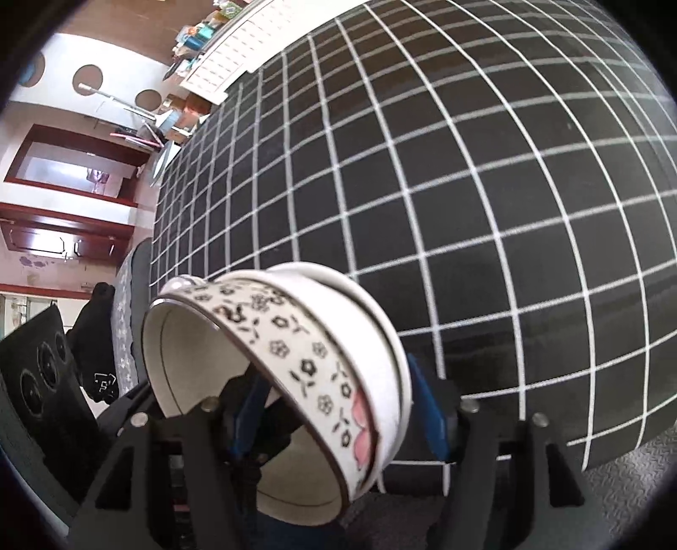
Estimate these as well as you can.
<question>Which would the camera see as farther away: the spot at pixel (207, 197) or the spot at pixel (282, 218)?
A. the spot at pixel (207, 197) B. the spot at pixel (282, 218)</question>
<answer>A. the spot at pixel (207, 197)</answer>
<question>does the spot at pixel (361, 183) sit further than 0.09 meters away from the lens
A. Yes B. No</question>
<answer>A. Yes</answer>
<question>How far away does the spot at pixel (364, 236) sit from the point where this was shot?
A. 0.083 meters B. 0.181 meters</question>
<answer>B. 0.181 meters</answer>
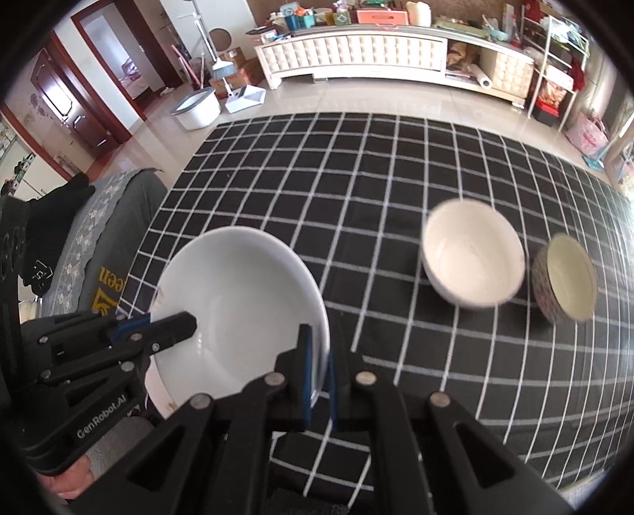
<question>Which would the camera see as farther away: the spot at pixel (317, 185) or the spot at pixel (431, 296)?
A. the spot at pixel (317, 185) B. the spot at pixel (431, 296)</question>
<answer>A. the spot at pixel (317, 185)</answer>
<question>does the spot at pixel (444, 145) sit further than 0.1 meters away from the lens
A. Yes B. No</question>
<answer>A. Yes</answer>
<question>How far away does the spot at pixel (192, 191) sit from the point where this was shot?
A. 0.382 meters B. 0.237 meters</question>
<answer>A. 0.382 meters</answer>
